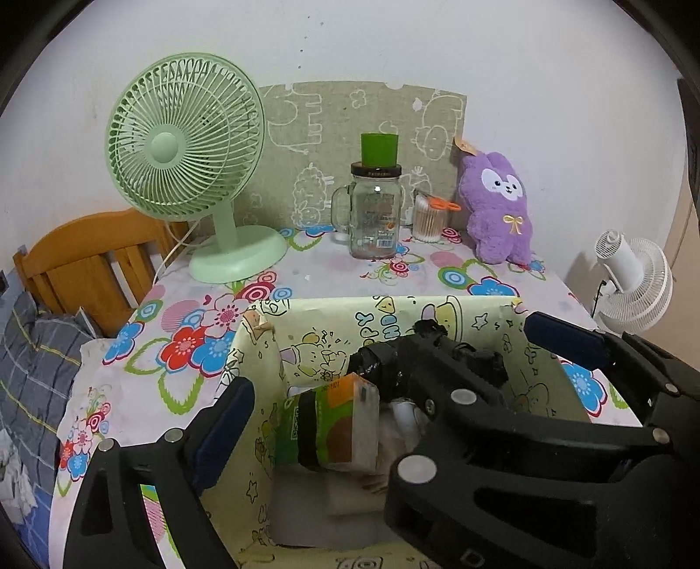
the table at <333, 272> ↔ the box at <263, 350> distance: 0.229 m
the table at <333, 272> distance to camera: 0.380 m
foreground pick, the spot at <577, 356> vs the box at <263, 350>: the spot at <577, 356>
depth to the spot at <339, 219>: 0.492 m
